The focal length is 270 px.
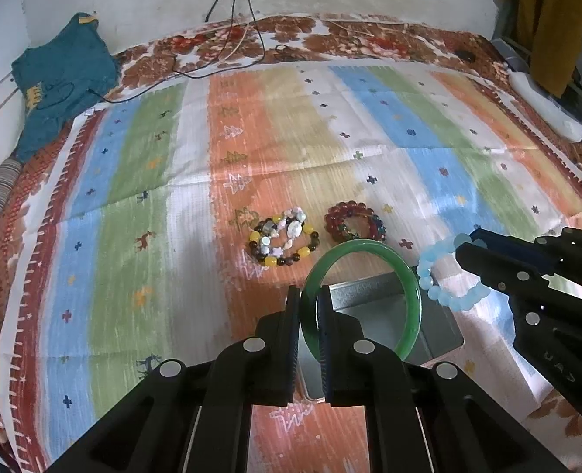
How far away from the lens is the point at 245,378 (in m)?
0.067

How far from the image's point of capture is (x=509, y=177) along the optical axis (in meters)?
0.399

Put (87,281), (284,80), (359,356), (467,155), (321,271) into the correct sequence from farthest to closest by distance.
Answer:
(284,80)
(467,155)
(87,281)
(321,271)
(359,356)

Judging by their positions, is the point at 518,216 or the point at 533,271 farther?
the point at 518,216

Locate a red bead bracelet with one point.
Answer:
(356, 221)

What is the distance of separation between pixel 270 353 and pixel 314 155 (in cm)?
36.7

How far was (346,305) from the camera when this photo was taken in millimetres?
229

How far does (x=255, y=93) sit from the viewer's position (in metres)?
0.518

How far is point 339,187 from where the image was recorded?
1.214ft

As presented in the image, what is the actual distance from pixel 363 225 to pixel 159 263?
26.2 cm

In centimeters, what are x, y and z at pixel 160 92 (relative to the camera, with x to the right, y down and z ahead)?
(-33.7, -35.8, 54.9)

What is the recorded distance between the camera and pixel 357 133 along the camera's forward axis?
1.439 ft

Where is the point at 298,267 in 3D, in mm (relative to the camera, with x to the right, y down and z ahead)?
(8, 35, 305)

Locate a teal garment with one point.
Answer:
[58, 81]

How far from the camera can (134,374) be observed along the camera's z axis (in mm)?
222

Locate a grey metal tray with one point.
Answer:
[434, 321]

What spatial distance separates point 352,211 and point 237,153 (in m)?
0.206

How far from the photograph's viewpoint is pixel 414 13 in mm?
742

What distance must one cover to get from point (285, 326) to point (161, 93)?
26.77 inches

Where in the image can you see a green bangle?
(412, 295)

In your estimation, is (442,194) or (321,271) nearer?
(321,271)

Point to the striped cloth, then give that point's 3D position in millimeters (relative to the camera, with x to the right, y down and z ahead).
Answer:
[137, 185], at (-247, -79, 374)
